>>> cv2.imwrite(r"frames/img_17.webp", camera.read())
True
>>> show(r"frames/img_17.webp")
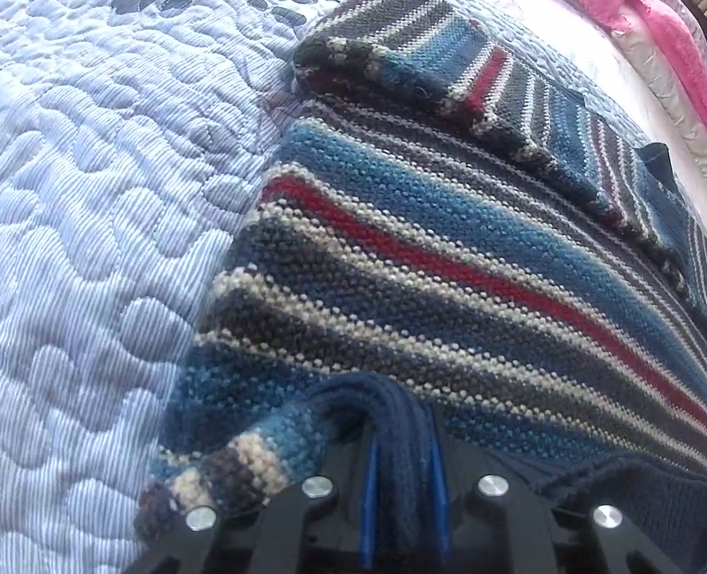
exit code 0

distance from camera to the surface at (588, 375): 15.7 centimeters
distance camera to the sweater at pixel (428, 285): 14.9 centimeters
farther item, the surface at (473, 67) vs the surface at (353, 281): The surface at (473, 67)
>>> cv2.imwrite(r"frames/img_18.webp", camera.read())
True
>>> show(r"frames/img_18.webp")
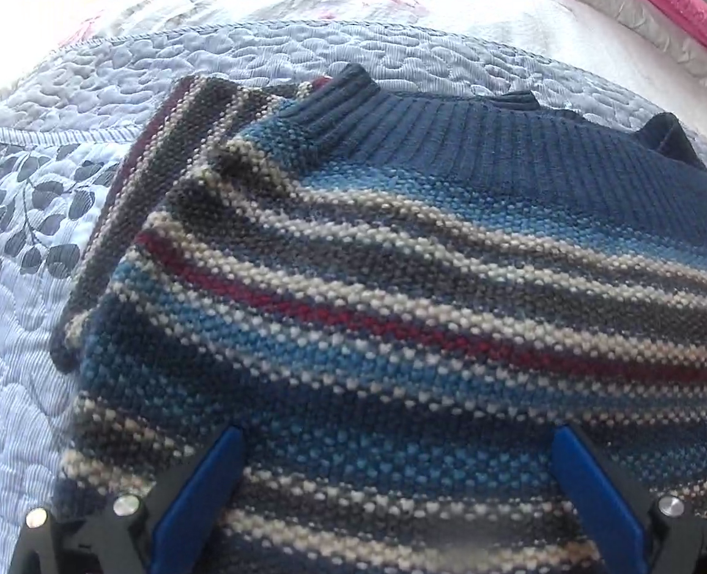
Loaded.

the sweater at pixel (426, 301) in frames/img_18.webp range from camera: 12.5 centimeters
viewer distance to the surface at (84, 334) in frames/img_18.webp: 11.3 centimeters
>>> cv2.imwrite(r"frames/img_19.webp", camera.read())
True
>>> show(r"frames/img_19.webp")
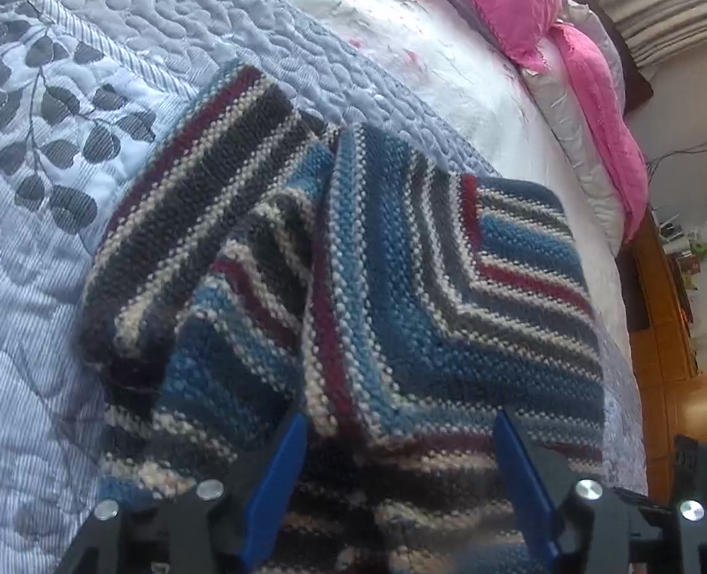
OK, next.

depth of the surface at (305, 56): 26.3 centimeters
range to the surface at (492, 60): 56.4 centimeters
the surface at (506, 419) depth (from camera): 9.7 centimeters
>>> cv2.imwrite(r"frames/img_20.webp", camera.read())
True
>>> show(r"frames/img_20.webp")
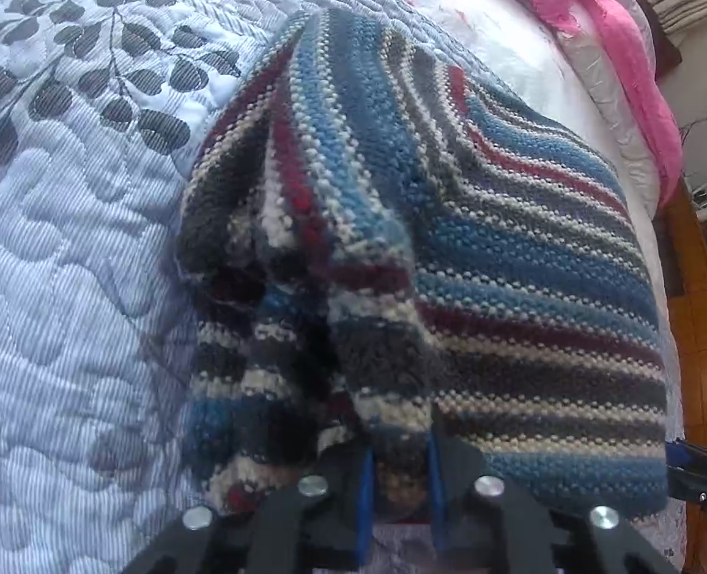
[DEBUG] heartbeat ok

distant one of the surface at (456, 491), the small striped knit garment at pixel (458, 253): The small striped knit garment at pixel (458, 253)
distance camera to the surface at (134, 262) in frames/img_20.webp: 12.6 centimeters
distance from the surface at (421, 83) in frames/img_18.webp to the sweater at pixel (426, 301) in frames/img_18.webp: 19.0 centimeters
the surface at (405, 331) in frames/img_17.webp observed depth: 13.7 centimeters
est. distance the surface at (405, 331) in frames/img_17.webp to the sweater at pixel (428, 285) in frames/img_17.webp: 2.3 centimeters
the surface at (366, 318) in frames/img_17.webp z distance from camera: 13.5 centimeters
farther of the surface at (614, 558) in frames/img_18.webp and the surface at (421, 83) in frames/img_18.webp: The surface at (421, 83) in frames/img_18.webp
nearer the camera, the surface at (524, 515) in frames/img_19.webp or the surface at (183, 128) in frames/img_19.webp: The surface at (524, 515) in frames/img_19.webp
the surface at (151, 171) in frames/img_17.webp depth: 12.7 centimeters
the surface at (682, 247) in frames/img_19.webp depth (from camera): 164.9 centimeters
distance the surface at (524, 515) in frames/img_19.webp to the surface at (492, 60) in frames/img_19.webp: 71.3 centimeters
